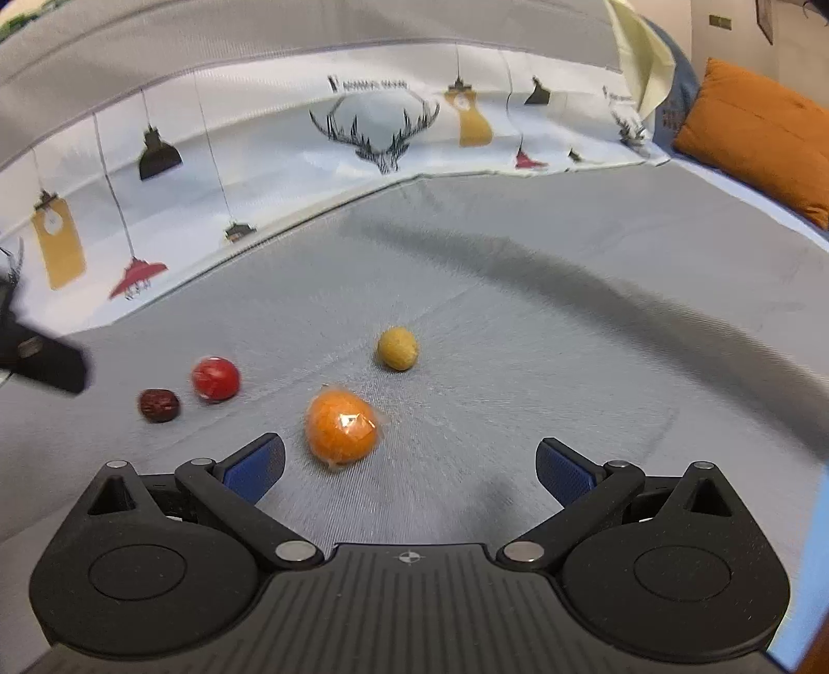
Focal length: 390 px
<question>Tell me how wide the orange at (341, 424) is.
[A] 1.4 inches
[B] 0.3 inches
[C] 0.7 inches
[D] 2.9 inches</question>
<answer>[A]</answer>
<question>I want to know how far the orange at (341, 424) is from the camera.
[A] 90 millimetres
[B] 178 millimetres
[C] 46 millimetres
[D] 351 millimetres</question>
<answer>[B]</answer>
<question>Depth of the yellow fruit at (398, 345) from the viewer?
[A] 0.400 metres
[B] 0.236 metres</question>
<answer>[B]</answer>
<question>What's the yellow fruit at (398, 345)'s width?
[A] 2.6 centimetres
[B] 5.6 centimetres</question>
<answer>[A]</answer>
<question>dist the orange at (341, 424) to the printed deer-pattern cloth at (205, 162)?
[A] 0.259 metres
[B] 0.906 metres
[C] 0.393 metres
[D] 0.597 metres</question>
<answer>[C]</answer>
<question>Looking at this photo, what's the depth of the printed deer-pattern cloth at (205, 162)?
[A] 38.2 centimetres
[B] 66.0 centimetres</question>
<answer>[A]</answer>
